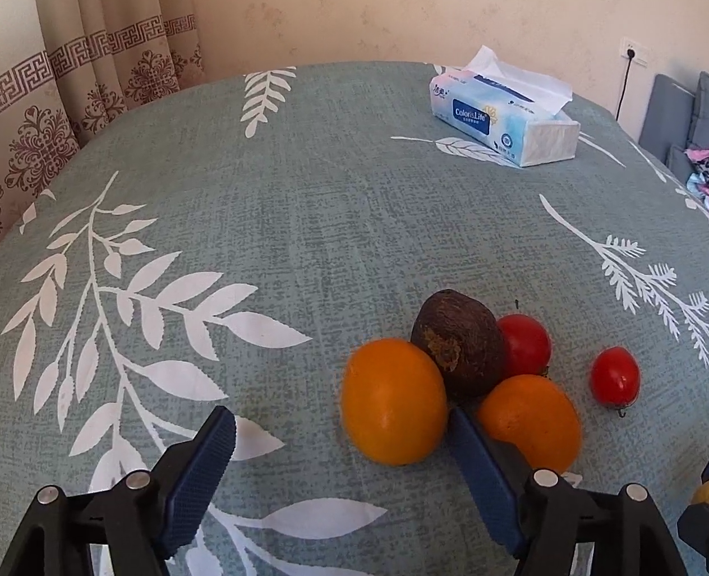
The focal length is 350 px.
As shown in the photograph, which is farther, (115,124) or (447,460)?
(115,124)

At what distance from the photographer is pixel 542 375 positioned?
12.1cm

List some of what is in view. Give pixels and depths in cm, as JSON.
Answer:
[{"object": "tomato", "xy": [527, 344], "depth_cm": 12.0}, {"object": "dark brown fruit", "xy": [460, 349], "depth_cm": 11.1}]

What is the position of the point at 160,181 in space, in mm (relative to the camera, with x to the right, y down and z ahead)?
(-158, -91, 243)

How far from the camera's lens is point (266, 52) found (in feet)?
2.661

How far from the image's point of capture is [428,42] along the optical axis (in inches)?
32.67

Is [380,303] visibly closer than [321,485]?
No

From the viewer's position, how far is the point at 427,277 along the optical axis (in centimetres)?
17.1

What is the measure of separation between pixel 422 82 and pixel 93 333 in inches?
15.87

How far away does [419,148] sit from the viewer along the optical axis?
10.18 inches

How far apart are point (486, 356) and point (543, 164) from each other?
22.8 centimetres

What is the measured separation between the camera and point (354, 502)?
103 millimetres

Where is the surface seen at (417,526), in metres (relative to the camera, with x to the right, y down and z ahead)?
(0.022, 0.081, 0.096)

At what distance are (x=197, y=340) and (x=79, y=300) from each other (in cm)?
9.6

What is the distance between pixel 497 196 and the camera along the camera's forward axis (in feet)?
0.712

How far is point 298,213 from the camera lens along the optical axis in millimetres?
204

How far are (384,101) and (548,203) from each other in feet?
0.666

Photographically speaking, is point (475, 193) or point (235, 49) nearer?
point (475, 193)
